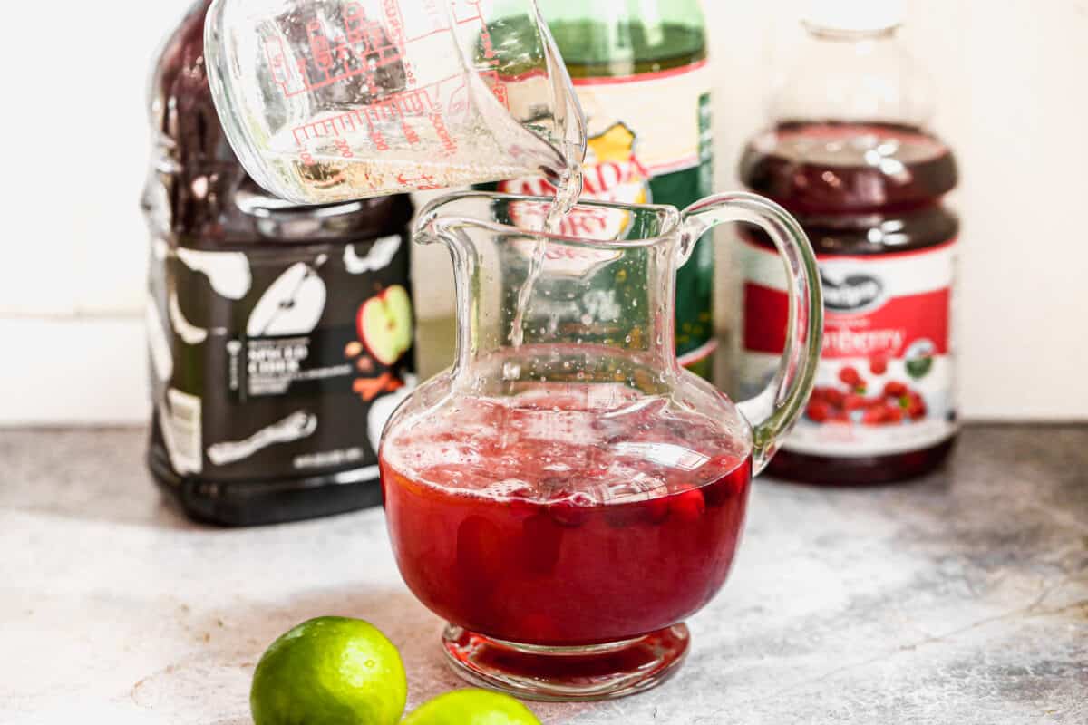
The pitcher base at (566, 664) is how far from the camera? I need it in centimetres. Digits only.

94.6

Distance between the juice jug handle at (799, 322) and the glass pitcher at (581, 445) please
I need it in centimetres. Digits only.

11.1

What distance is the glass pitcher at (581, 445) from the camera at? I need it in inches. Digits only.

36.2

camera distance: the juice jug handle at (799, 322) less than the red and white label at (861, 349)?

yes

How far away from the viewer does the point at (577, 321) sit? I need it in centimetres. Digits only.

93.7

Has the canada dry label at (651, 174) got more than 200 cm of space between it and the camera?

no

